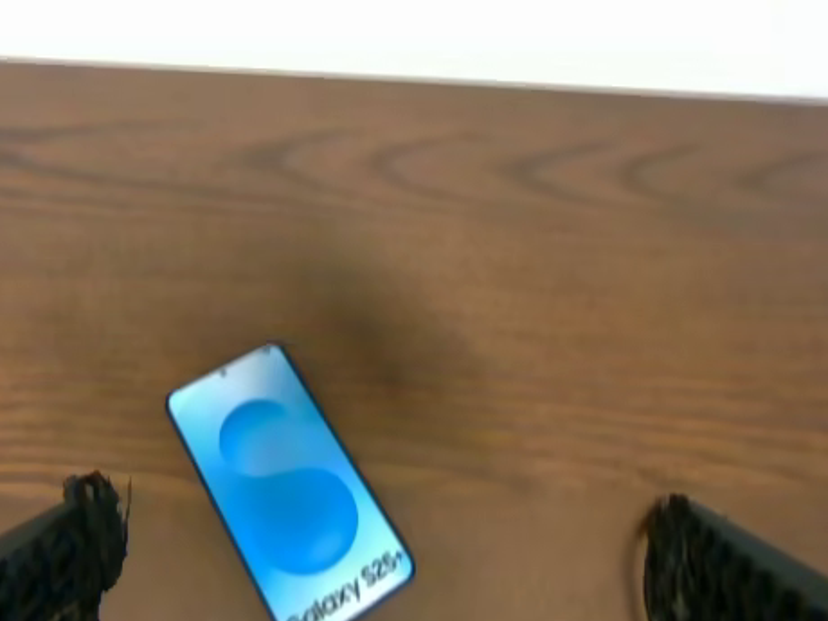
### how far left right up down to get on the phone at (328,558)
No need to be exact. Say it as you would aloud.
one inch left and seven inches down

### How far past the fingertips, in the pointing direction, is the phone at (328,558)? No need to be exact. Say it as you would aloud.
six inches

